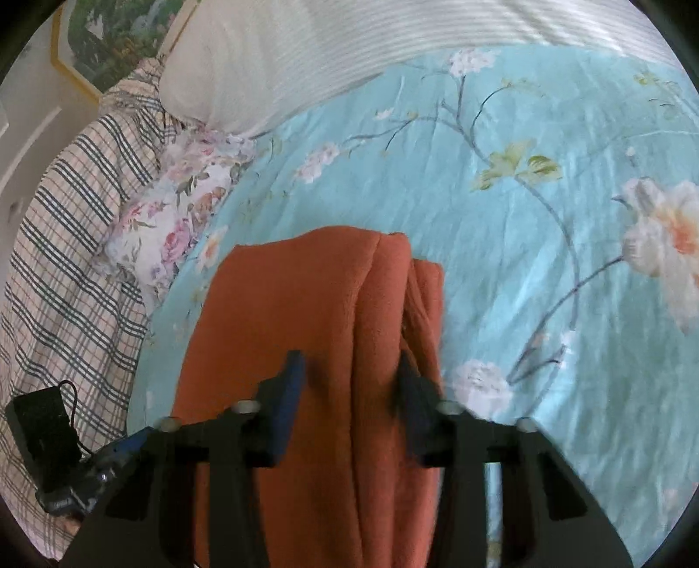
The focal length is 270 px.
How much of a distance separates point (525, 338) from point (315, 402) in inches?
4.43

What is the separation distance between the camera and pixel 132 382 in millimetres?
388

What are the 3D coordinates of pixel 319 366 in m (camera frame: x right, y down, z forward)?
(-0.012, 0.037, 0.120)

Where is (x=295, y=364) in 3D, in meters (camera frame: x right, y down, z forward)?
(-0.021, 0.033, 0.110)

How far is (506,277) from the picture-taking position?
5.44 inches

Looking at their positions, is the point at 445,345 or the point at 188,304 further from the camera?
the point at 188,304

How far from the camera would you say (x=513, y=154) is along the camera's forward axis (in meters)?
0.158

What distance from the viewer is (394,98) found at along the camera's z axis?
25.7cm

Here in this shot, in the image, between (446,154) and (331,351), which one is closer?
(331,351)

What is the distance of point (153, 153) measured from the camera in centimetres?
48.7

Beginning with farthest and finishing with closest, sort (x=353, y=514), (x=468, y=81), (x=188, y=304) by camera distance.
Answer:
(x=188, y=304) → (x=468, y=81) → (x=353, y=514)

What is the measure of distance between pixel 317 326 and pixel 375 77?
1.217 ft

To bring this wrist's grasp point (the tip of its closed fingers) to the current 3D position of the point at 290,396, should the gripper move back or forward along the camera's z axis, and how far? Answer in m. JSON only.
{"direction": "back", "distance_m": 0.034}

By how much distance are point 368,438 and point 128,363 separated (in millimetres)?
561

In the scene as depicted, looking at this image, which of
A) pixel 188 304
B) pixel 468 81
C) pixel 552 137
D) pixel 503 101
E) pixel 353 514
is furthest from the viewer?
pixel 188 304

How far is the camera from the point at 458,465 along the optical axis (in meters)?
0.053

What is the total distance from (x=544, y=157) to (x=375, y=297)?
0.557ft

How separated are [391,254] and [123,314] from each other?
60.5 cm

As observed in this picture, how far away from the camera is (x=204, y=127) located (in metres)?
0.510

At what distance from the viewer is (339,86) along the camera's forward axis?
1.099 ft

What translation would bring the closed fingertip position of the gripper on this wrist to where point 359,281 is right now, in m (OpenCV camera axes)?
(0.006, -0.039, 0.001)

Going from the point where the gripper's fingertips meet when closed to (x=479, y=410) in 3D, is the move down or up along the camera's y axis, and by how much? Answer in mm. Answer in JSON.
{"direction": "down", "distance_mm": 26}

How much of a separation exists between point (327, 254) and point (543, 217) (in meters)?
0.143

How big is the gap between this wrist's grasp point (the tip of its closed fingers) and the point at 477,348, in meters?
0.070

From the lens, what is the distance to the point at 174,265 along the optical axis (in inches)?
18.79

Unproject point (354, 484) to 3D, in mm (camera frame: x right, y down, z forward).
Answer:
(4, 85, 92)
